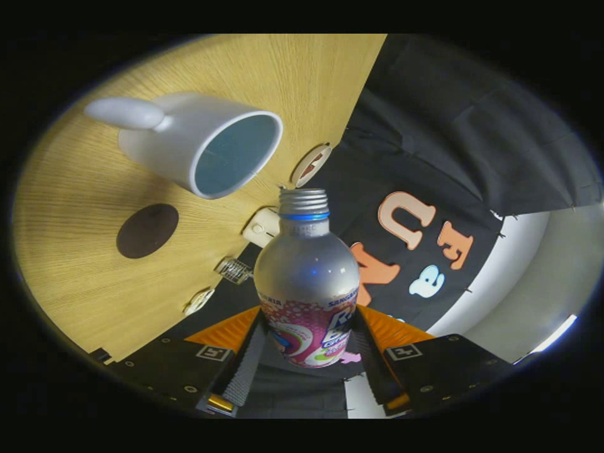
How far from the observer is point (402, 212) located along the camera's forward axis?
33.40 inches

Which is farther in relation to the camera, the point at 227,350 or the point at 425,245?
the point at 425,245

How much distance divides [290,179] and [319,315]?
0.612 meters

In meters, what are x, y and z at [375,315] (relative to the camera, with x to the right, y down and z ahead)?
(0.050, 0.069, 0.118)

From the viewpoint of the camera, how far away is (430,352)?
59 mm

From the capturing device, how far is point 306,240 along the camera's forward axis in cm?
10.9

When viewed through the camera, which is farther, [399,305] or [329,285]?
[399,305]

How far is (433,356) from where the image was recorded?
5.5 cm

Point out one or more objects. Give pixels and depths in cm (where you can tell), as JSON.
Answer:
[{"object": "pale wood-grain table", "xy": [85, 189]}, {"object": "dark brown round coaster", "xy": [147, 230], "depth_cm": 21.3}, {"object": "pink printed label", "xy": [309, 329], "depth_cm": 10.9}]

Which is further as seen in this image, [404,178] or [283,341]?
[404,178]

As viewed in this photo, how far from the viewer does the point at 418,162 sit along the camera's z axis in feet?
2.801

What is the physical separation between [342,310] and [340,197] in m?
0.783

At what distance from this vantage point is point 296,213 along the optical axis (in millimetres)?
106

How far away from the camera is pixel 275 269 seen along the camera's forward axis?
0.106 metres

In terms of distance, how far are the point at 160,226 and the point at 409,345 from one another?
312 mm

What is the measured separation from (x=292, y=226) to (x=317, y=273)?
3.1cm

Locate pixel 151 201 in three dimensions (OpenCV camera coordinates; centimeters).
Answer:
(-18.2, -3.5, 19.2)

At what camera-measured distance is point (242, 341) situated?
88 millimetres
